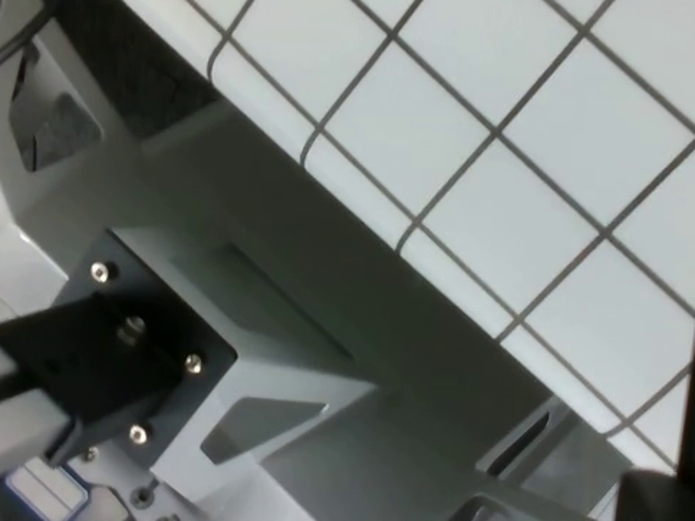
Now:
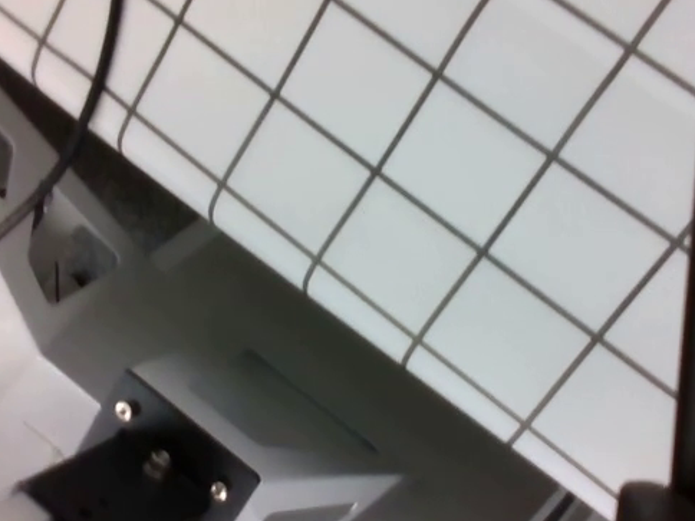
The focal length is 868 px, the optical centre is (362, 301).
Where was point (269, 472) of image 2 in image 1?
[246, 351]
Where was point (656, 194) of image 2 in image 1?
[689, 82]
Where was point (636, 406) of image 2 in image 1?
[638, 308]
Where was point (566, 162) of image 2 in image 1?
[597, 39]
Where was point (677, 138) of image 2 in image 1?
out of view
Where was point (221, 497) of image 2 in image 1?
[195, 370]
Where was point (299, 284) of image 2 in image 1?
[297, 156]
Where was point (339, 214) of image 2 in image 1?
[347, 79]
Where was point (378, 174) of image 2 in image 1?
[394, 37]
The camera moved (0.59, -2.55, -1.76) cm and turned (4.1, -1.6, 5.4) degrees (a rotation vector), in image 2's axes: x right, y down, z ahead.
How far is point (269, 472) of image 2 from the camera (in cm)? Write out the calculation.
In image 1: (246, 351)
Lens distortion: small
Corrected for the turn = (246, 351) rotated by (-4.1, 1.6, -5.4) degrees = (278, 423)
Disparity in y = 423 − 472 = -49 px
Pixels from centre = 423 − 301 = 122 px
Depth = (focal length × move down − pixels from centre × move ahead) / disparity = (868 × (-2.55) − 122 × (-1.76)) / (-49) = (-2213.4 − (-214.72)) / (-49) = -1998.68 / (-49) = 40.8 cm
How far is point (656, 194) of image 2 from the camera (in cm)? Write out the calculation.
In image 1: (689, 82)
Lens distortion: small
Corrected for the turn = (689, 82) rotated by (-4.1, 1.6, -5.4) degrees = (692, 114)
Disparity in y = 114 − 194 = -80 px
Pixels from centre = 114 − 301 = -187 px
Depth = (focal length × move down − pixels from centre × move ahead) / disparity = (868 × (-2.55) − (-187) × (-1.76)) / (-80) = (-2213.4 − 329.12) / (-80) = -2542.52 / (-80) = 31.8 cm
